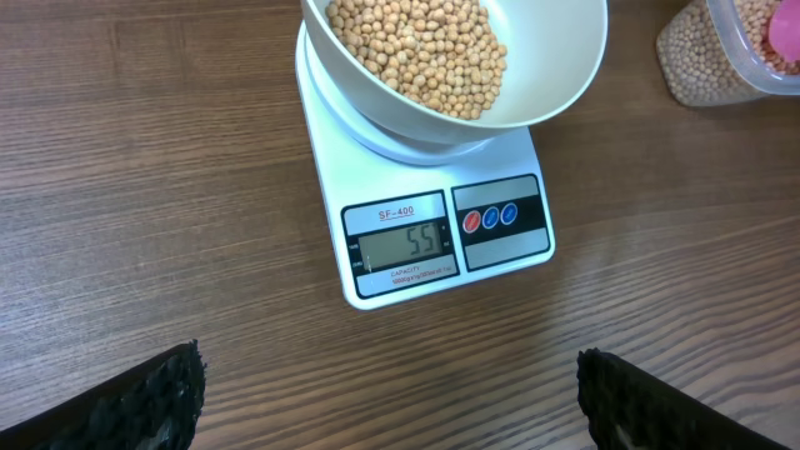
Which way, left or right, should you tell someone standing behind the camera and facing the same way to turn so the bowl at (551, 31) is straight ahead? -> right
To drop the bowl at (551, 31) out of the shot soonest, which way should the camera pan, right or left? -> left
